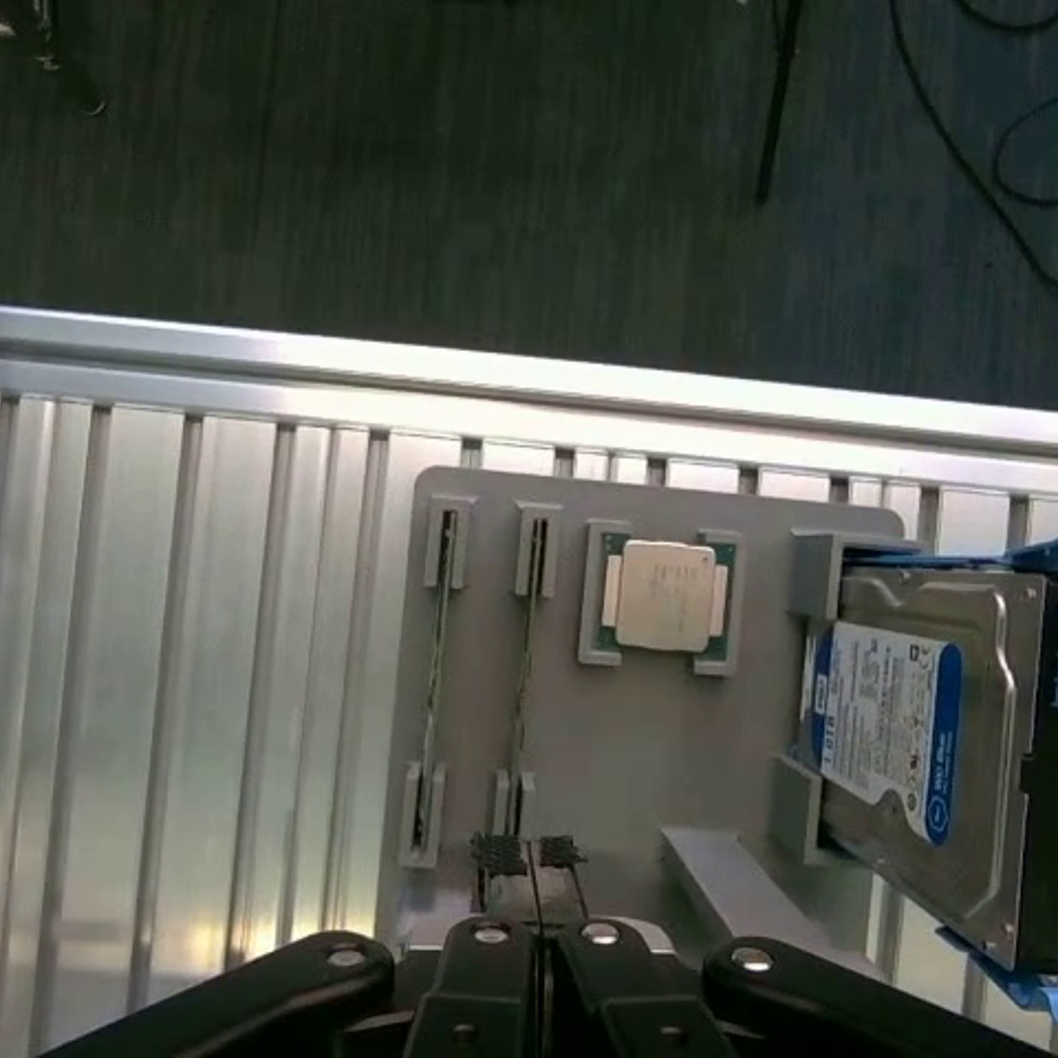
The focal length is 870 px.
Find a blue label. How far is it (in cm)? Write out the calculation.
Pixel: (948, 673)
Edges: (936, 842), (952, 647)
Apparent size = sqrt((952 - 936)**2 + (842 - 647)**2) = 196 px
Real size ~ 5.7 cm
Distance = focal length * real size / apparent size = 870 * 5.7 / 196 = 25.3 cm
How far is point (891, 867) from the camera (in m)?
0.274
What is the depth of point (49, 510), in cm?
36.9
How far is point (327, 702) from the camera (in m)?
0.370
